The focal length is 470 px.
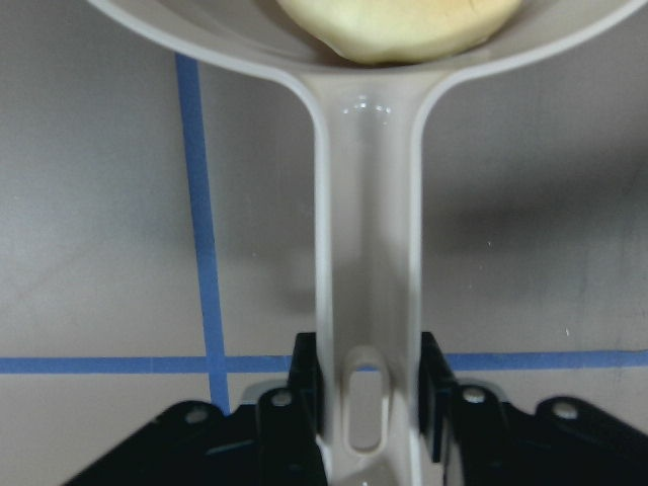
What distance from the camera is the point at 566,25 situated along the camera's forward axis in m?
0.151

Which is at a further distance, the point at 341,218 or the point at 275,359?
the point at 275,359

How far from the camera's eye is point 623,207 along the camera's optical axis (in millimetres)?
225

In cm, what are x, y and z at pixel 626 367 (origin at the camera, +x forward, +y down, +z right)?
(24.5, 6.5, 15.2)

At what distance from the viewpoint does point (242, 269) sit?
0.235 m

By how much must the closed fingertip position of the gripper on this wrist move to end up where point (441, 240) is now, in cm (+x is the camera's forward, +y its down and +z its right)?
(7.1, -3.9, 4.2)

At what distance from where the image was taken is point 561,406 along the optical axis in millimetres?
103

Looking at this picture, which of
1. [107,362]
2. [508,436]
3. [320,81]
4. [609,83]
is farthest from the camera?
[107,362]

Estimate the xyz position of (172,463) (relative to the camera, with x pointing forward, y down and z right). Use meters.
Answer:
(0.090, 0.042, -0.030)

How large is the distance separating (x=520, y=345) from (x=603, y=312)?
0.044 meters

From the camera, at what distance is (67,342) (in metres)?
0.246

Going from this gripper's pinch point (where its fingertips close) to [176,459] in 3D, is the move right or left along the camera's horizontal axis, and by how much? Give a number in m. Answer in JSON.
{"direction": "left", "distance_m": 0.041}

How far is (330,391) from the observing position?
146 mm

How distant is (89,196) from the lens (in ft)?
0.748

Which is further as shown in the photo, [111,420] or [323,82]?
[111,420]

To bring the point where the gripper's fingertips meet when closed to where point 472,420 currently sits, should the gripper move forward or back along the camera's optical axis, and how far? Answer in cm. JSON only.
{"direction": "back", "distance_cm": 6.1}

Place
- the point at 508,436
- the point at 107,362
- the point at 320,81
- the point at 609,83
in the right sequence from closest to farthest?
the point at 508,436, the point at 320,81, the point at 609,83, the point at 107,362

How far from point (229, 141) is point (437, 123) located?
0.318ft

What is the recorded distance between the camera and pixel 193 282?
0.779ft

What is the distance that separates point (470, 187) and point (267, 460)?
174 millimetres

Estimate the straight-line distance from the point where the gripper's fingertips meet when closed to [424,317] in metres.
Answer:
0.088

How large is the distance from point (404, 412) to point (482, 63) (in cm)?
10.9

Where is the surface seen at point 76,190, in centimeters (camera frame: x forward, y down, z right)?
(22.7, -2.4, -12.3)

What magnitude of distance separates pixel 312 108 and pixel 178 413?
90 mm

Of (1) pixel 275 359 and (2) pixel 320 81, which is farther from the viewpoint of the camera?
(1) pixel 275 359

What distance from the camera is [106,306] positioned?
241 mm
